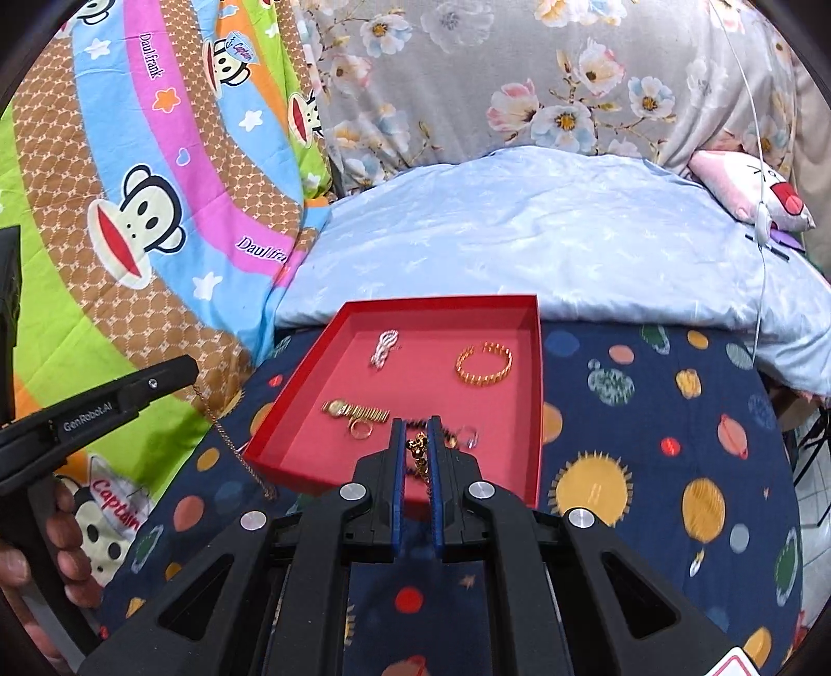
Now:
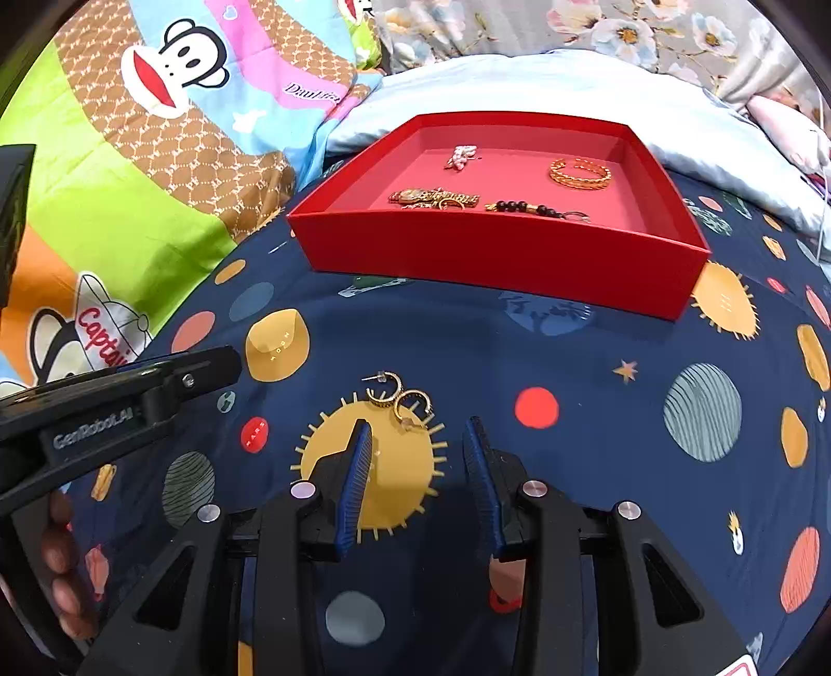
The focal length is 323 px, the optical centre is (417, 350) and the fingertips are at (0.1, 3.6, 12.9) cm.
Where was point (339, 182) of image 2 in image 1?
[280, 406]
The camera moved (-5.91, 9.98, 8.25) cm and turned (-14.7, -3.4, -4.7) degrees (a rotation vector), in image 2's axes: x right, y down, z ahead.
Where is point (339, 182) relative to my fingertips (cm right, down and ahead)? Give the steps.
In image 1: (280, 406)
Lens distortion: too large to triangulate
Depth by eye: about 21.8 cm
Right of the camera: about -6.0 cm
Down from the camera: about -12.8 cm
Offset = (right, down, depth) - fingertips = (-6.0, -12.8, 21.8) - (0.1, 3.6, 12.9) = (-6.1, -16.4, 8.9) cm
Is that point where the fingertips would close? no
